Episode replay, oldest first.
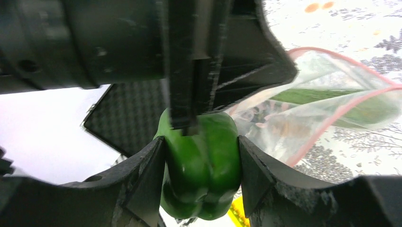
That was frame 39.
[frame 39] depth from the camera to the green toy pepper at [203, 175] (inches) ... 4.6
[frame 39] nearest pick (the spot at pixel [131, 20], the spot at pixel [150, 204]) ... spot at pixel [131, 20]
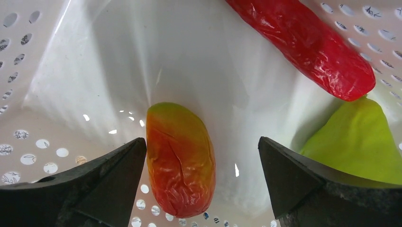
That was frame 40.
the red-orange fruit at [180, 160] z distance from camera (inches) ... 5.4
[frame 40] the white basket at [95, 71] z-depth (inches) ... 5.8
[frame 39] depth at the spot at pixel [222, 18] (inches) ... 3.0
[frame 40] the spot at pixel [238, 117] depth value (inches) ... 6.9
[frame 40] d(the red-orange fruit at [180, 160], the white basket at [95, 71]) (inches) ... 3.5
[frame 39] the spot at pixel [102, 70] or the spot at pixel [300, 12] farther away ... spot at pixel [300, 12]
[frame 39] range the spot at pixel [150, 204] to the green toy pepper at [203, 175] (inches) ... 1.3
